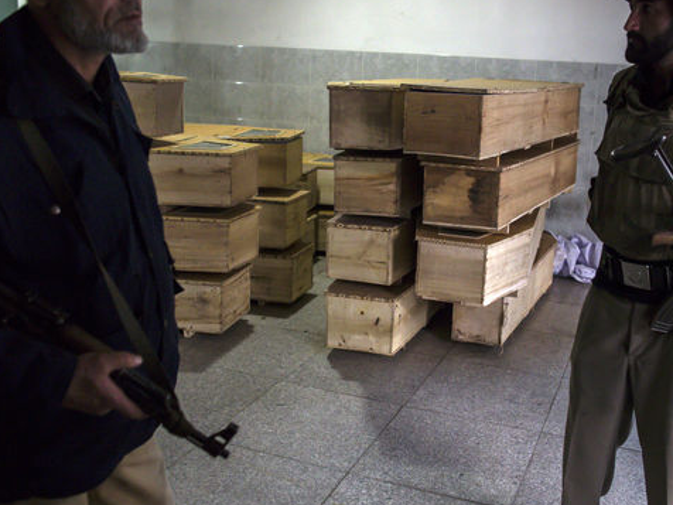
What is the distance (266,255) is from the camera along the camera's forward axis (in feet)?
16.1

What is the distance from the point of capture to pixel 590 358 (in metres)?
2.19

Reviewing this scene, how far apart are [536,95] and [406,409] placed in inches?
72.5

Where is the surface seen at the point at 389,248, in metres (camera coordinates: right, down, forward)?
(0.29, -0.02, 3.84)

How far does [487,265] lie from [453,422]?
32.1 inches

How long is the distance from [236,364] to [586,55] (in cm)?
383

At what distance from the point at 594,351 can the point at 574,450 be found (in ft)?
1.11

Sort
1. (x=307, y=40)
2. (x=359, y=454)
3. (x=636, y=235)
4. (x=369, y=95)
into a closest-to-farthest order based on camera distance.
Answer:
1. (x=636, y=235)
2. (x=359, y=454)
3. (x=369, y=95)
4. (x=307, y=40)

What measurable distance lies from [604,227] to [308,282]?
10.5ft

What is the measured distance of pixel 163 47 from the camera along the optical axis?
718 cm

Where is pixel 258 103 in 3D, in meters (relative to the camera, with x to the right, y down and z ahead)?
(-0.74, -1.43, 6.90)

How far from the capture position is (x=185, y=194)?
4.11 m

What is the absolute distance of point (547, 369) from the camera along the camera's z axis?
13.0ft

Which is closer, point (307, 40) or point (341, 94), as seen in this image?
point (341, 94)

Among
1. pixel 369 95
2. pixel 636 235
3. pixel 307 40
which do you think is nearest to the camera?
pixel 636 235

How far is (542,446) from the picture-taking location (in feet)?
10.3

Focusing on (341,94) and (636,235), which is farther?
(341,94)

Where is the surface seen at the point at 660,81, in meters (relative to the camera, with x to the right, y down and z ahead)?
(0.99, -0.52, 2.07)

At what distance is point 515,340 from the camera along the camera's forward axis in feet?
14.4

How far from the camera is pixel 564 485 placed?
89.9 inches

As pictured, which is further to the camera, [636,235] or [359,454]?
[359,454]

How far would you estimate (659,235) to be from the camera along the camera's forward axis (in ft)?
6.37

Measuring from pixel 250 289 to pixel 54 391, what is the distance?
3.60 metres
